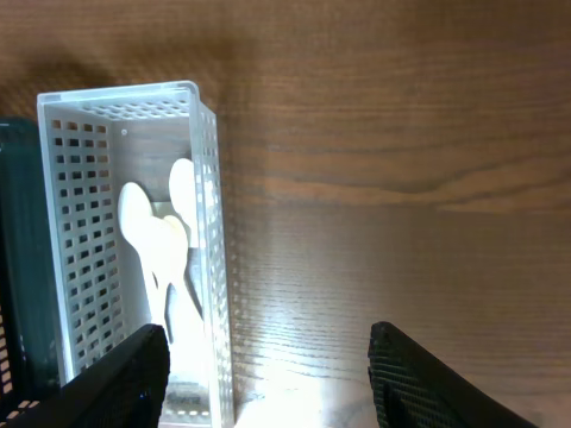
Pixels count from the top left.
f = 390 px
- I'm aiming for the white utensil seen at column 182, row 184: left or right from here?
- left
- How much lateral travel brings the tool tip in line with the white basket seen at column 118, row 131?
- left by 13.8 cm
- Teleop check — nudging the hand 20 cm forward, would it still be short of the white utensil seen at column 182, row 184? (Y/N)
- Y
- Please estimate how far the white basket lies ahead of the gripper tips along its pointing axis.
- 29.1 cm
